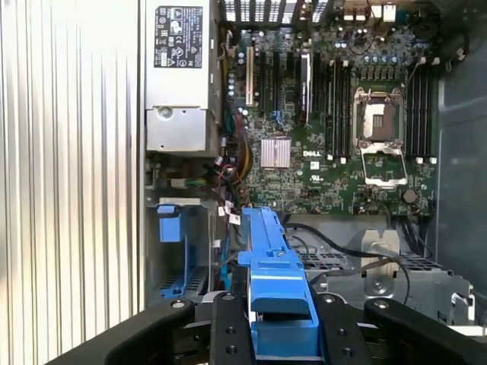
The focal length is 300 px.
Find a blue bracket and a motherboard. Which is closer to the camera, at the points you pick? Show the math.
Blue bracket: at (279, 288), depth ≈ 10.4 cm
Motherboard: at (333, 98), depth ≈ 46.0 cm
Compare the depths: 10.4 < 46.0
Answer: blue bracket
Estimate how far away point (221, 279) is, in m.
0.375
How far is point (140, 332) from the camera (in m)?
0.090
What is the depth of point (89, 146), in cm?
33.2
